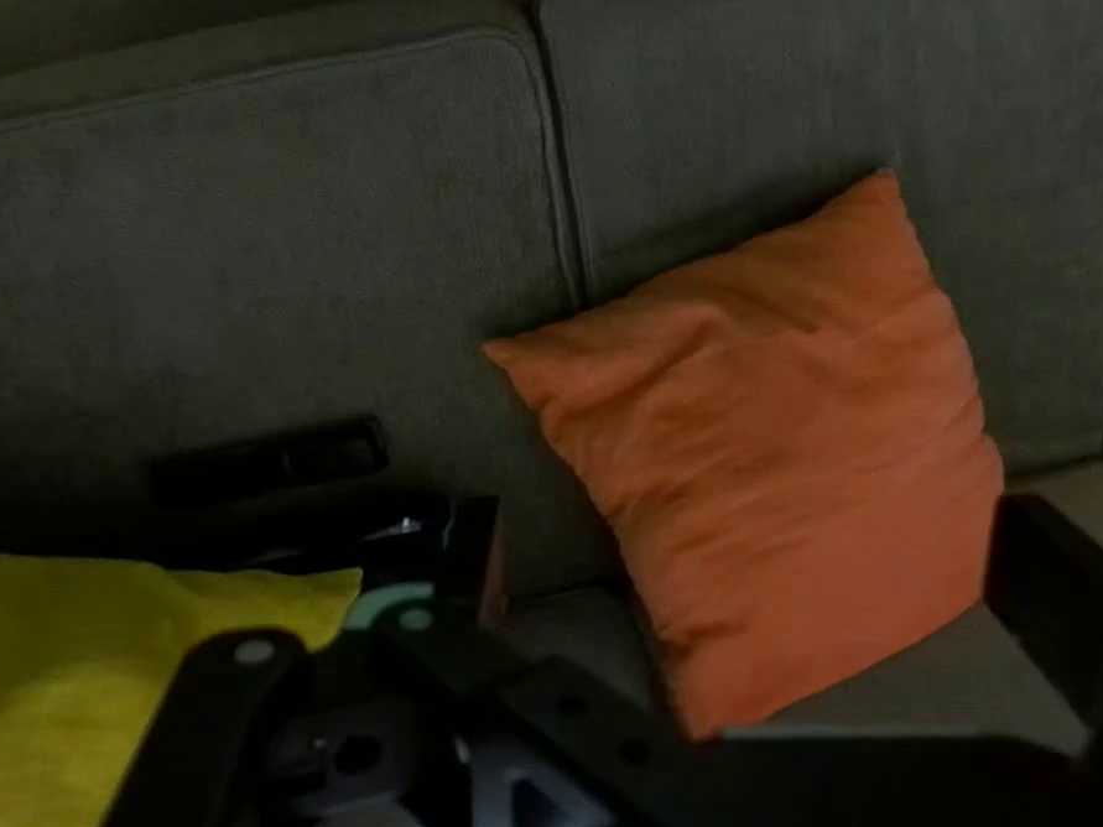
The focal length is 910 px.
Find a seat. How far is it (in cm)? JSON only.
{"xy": [214, 234], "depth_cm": 71.2}
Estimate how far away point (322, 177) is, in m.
0.714
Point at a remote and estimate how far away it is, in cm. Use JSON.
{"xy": [328, 453], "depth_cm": 80.6}
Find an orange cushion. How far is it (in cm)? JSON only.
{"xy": [785, 456], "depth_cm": 78.5}
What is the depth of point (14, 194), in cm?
68.0
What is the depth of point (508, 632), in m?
0.904
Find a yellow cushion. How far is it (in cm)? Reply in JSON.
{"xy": [5, 703], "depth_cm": 55.3}
